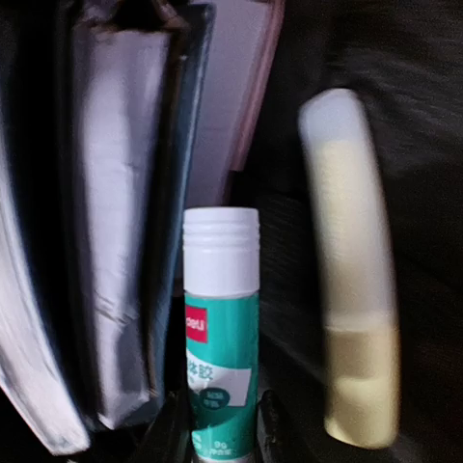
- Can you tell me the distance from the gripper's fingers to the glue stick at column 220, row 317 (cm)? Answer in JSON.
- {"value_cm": 3.8}
